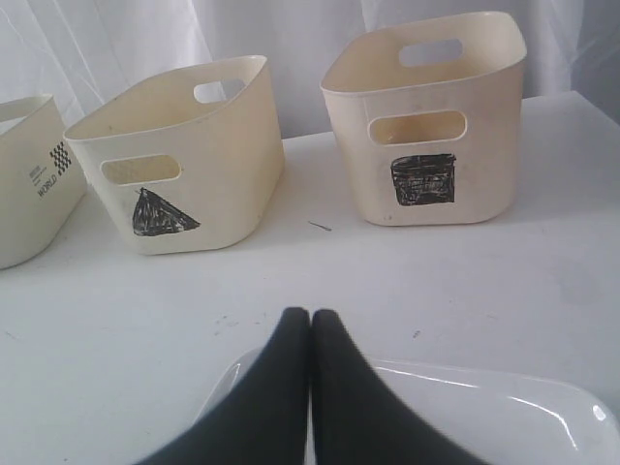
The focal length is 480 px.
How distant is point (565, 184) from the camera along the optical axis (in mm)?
516

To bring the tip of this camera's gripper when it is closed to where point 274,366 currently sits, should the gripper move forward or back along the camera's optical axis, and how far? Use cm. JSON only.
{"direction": "back", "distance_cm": 3.4}

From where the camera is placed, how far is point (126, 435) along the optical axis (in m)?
0.367

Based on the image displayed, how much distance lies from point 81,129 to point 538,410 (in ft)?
1.638

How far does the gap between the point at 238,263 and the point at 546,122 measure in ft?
1.487

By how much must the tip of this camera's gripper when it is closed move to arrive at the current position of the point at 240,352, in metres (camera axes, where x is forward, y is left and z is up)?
(0.293, 0.059, -0.084)

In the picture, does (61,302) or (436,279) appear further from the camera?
(61,302)

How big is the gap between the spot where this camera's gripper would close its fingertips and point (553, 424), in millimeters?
253

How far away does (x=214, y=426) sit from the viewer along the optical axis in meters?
0.068

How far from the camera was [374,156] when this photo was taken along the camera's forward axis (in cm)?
45.6

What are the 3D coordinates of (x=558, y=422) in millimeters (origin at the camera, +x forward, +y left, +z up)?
(298, -154, -127)

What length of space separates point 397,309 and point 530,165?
0.278 meters

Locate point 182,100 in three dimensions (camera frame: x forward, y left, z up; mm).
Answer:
(676, 179, 166)

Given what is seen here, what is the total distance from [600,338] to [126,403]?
0.367 meters

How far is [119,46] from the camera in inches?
30.78

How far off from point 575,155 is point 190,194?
17.46 inches

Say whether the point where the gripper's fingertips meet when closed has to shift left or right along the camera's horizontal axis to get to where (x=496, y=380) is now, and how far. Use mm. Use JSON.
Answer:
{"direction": "right", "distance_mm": 130}

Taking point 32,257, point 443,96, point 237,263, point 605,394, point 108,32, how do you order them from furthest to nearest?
point 108,32, point 32,257, point 237,263, point 443,96, point 605,394

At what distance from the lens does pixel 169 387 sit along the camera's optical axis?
0.398 m

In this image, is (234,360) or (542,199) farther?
(542,199)

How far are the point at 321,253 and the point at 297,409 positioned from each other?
434 millimetres

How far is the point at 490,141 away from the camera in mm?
424

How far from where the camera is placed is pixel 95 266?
0.598 m

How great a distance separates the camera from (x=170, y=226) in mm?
540

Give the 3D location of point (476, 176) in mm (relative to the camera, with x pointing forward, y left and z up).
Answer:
(450, -157, 38)

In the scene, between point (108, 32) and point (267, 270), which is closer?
point (267, 270)

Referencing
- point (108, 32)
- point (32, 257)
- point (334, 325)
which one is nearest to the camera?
point (334, 325)
